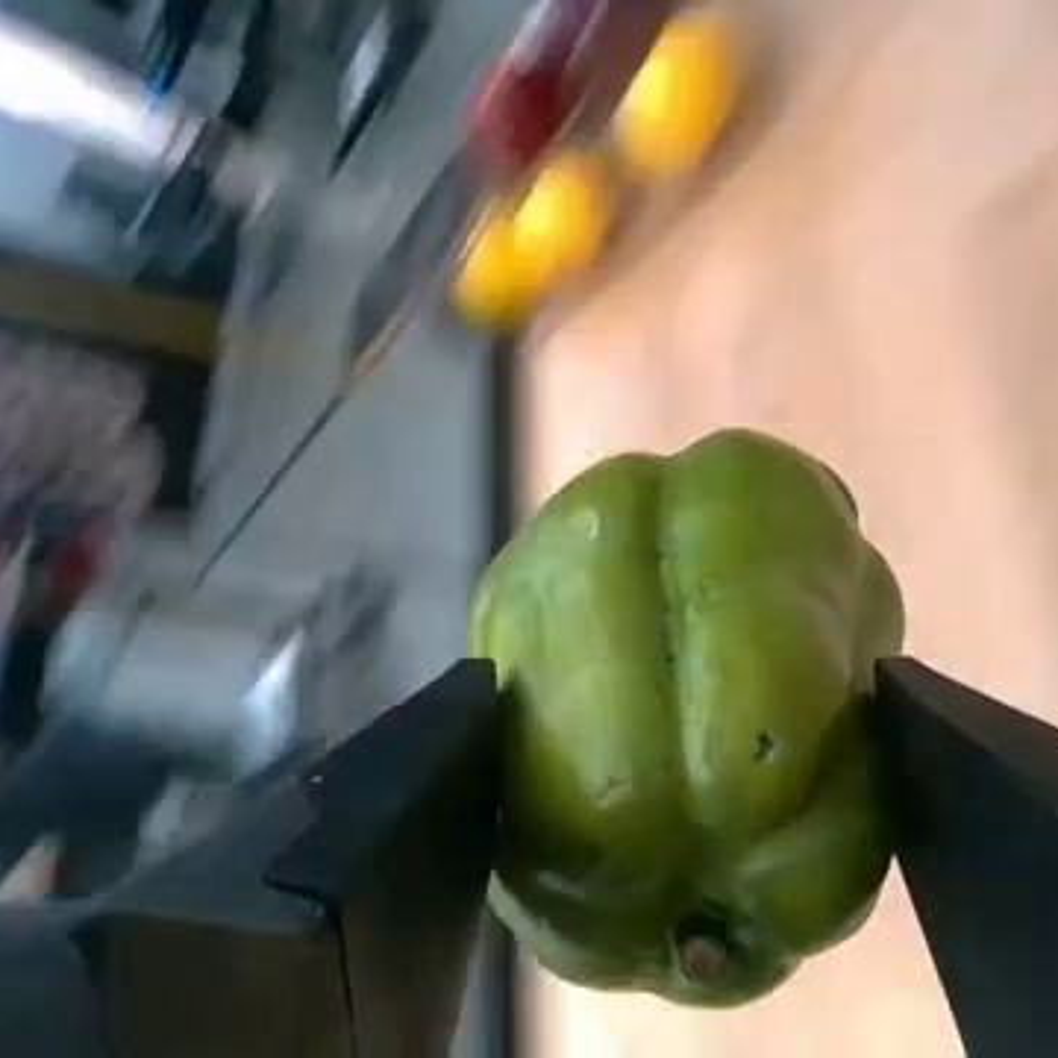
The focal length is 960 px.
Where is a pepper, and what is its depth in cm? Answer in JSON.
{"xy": [689, 598], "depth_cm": 9.8}
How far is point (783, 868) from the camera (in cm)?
9.0
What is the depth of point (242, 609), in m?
3.679
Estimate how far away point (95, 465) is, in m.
4.299
